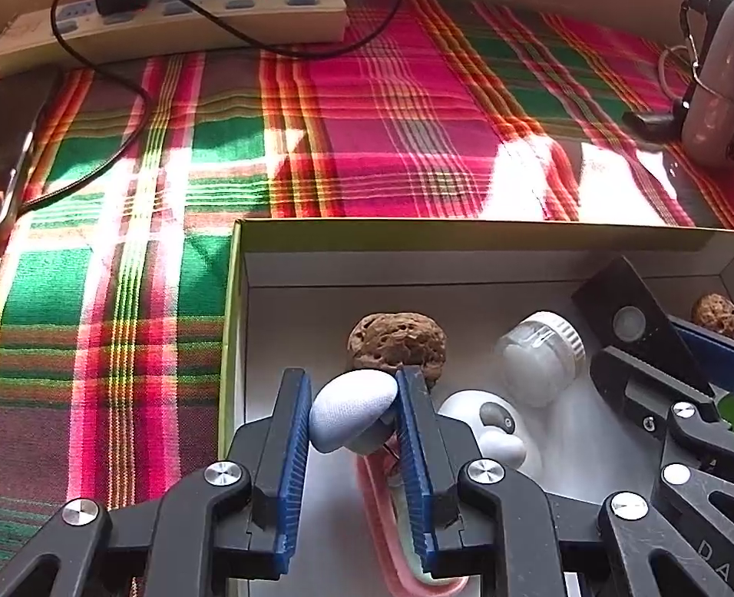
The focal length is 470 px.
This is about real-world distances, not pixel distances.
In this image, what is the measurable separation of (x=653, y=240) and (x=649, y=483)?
0.319 ft

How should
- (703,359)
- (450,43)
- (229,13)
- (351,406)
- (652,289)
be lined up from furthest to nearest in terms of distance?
(450,43), (229,13), (652,289), (703,359), (351,406)

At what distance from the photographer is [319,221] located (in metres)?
0.143

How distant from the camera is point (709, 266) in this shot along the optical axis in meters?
0.194

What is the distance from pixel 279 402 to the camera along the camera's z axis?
10.5 cm

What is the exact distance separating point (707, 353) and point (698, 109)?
19.9 centimetres

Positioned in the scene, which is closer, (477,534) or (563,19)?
(477,534)

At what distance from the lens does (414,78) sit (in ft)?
0.876

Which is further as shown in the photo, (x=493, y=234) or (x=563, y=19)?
(x=563, y=19)

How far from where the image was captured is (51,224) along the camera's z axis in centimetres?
17.1

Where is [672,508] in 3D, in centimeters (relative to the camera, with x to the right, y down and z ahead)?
(7.3, 5.2, 8.8)

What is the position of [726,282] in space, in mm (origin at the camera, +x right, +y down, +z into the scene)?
(191, -4, 198)

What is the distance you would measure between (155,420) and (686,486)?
0.493 ft

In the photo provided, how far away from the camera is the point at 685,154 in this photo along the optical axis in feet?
0.902

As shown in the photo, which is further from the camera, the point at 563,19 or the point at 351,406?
the point at 563,19

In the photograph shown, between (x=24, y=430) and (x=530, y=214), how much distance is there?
22.6cm

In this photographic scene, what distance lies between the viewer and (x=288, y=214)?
0.624 feet

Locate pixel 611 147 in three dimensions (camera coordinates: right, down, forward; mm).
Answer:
(155, -92, 259)

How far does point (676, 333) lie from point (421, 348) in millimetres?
96

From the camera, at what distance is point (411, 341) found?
130 millimetres

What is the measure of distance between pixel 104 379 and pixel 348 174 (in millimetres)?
132

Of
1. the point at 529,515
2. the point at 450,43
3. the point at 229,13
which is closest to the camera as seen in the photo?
the point at 529,515

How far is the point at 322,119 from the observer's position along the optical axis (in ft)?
0.752
